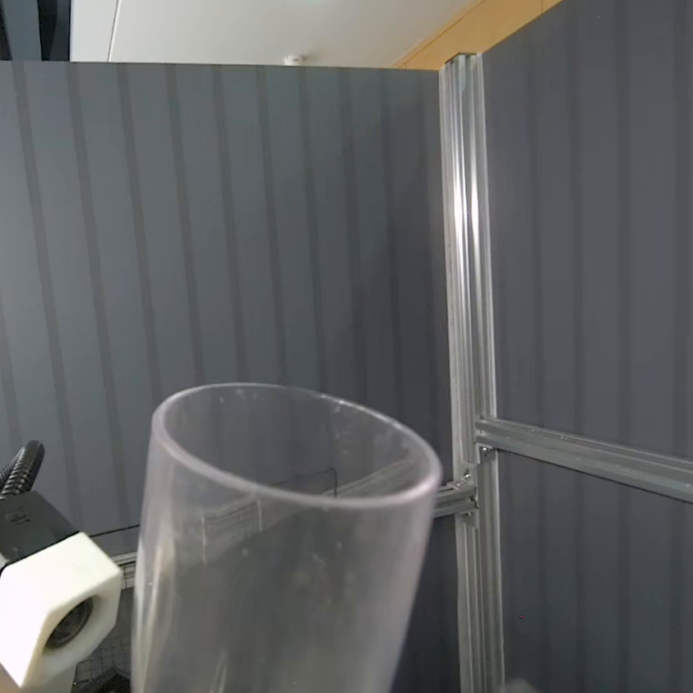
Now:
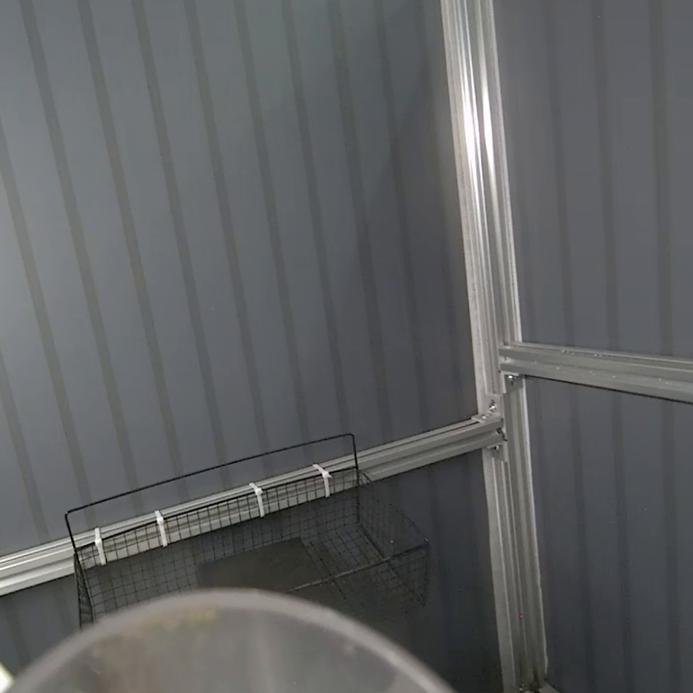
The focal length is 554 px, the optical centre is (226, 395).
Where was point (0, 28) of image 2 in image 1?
[46, 93]
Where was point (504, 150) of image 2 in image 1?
[489, 242]
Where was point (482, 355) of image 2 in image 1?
[459, 425]
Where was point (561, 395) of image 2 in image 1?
[529, 471]
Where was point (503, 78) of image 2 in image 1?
[491, 181]
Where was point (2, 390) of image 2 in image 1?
[10, 421]
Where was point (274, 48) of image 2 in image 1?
[290, 134]
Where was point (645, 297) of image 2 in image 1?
[608, 390]
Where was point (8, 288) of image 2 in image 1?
[27, 327]
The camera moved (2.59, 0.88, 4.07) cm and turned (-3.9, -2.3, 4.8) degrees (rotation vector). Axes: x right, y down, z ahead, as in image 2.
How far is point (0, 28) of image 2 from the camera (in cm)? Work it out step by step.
In image 1: (46, 93)
Lens distortion: small, but non-square pixels can throw off triangulation
Depth by eye ≈ 56.4 cm
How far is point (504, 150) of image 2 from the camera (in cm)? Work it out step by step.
In image 1: (489, 242)
Lens distortion: small, but non-square pixels can throw off triangulation
Depth by eye ≈ 69.5 cm
